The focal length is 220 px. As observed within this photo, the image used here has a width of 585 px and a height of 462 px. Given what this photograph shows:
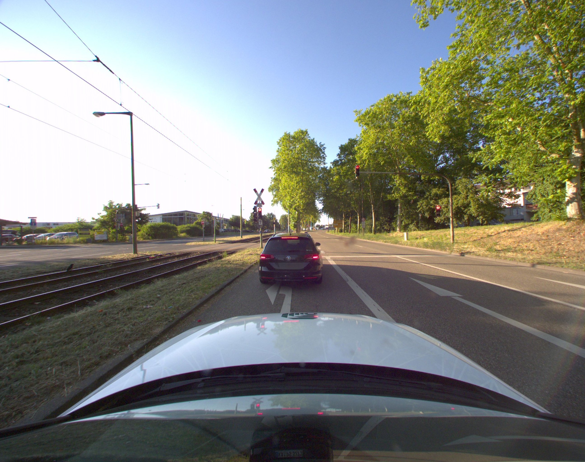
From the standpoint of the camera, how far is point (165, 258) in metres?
13.4

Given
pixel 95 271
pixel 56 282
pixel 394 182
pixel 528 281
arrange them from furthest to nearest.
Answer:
pixel 394 182
pixel 95 271
pixel 56 282
pixel 528 281

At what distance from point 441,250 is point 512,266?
5977mm

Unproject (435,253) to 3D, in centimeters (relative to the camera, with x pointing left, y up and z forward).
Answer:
(-831, -143, 1314)

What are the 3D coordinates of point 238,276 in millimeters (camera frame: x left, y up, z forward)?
(1857, -1470, 6989)

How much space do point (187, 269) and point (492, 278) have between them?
421 inches

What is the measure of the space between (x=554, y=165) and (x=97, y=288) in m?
25.3

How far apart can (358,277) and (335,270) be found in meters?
1.30

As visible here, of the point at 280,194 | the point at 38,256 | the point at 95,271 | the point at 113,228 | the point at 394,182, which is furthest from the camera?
the point at 280,194

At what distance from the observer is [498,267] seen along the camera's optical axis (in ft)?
27.3

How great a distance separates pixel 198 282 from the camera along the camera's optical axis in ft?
19.9

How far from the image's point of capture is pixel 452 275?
709 cm

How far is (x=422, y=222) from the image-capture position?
35738 millimetres

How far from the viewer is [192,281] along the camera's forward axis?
6.13 meters

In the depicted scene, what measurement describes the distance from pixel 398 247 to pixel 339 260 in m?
10.1

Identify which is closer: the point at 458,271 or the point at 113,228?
the point at 458,271

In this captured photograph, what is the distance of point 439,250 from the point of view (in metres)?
14.4

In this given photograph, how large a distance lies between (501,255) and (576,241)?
132 inches

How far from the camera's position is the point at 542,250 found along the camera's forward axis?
33.6 ft

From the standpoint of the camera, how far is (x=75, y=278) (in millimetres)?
8023

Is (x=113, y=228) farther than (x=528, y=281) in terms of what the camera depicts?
Yes

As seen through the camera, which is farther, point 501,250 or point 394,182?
point 394,182

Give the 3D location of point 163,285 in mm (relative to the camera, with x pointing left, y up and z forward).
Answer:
(3490, -1430, 5739)
